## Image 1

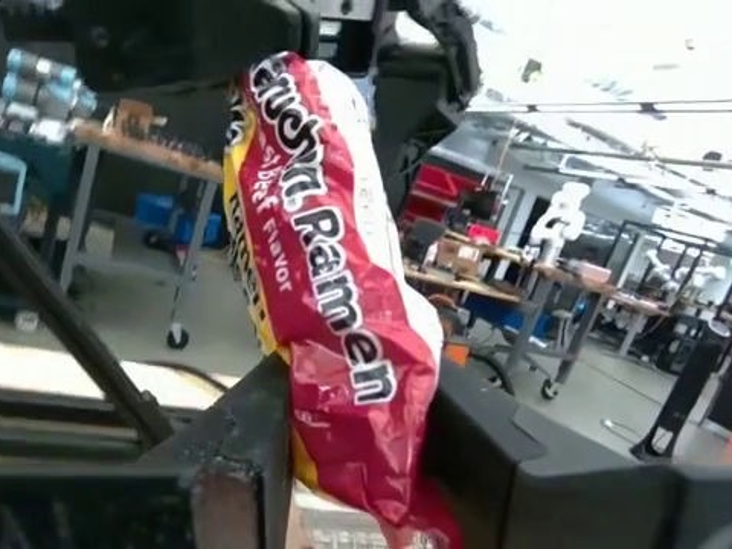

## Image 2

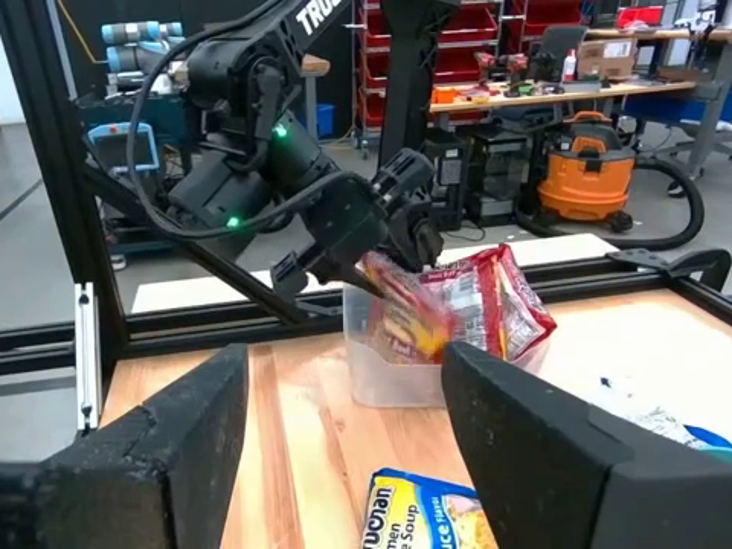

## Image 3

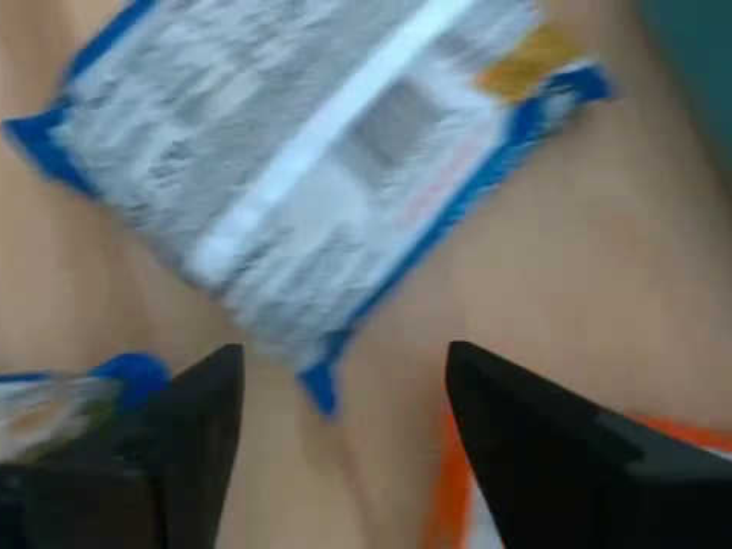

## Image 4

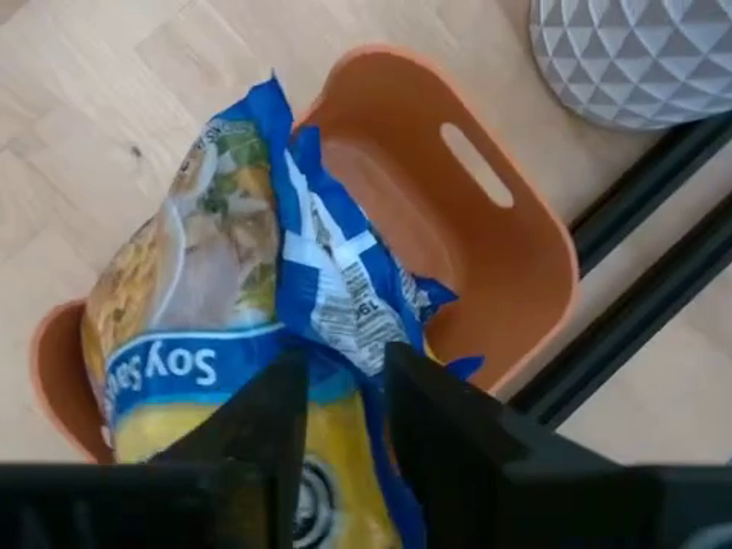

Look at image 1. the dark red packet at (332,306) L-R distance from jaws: left by 4 mm
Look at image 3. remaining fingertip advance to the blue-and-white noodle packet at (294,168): 20 mm
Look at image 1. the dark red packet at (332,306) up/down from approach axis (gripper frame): up by 21 mm
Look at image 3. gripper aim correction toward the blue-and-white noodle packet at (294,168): left by 11 mm and up by 39 mm
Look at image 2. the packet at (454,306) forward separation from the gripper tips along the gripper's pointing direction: 325 mm
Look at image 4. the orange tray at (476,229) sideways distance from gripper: right by 80 mm
